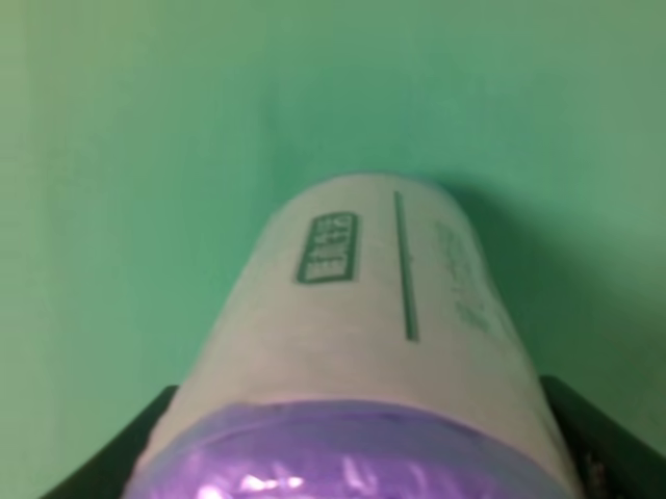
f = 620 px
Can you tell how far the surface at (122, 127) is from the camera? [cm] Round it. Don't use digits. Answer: twenty-one centimetres
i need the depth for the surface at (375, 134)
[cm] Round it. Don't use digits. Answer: twenty centimetres
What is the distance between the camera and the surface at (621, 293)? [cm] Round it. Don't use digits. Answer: twenty-two centimetres
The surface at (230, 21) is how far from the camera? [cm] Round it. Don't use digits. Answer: nineteen centimetres
